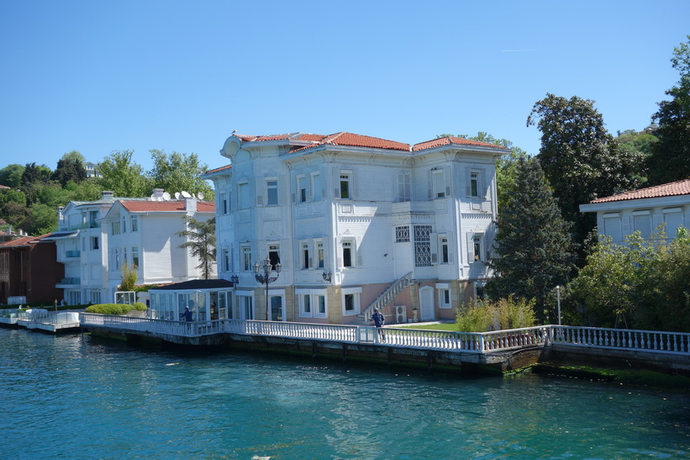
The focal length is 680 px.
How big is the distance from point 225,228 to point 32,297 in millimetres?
31184

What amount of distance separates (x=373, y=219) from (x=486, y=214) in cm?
625

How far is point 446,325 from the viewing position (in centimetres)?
3269

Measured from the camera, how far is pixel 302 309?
3647 cm

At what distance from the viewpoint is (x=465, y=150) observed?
119ft

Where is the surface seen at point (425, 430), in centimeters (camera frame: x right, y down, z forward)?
(216, 536, 1820)

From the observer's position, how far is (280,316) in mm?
36969

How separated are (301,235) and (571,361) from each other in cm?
1656

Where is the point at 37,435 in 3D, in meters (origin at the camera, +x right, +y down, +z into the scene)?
(-8.83, 5.89, 19.52)

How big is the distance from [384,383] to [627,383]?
8134 mm

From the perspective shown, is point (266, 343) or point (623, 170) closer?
point (266, 343)

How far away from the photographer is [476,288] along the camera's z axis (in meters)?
36.5

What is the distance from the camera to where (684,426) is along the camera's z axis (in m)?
17.2

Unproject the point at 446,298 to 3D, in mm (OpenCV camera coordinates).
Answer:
(5453, 3696, 36438)

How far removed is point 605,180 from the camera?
3888 cm

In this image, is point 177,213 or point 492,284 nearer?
point 492,284

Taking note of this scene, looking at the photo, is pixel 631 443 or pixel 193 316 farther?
pixel 193 316

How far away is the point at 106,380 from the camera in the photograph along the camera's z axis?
27.7 meters

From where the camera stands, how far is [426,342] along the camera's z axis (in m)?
26.4

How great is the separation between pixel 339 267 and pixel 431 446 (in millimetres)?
18711

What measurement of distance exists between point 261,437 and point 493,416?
6501 mm

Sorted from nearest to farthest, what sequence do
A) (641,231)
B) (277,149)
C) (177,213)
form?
(641,231) → (277,149) → (177,213)

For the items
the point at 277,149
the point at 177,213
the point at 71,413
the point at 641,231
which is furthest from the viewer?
the point at 177,213
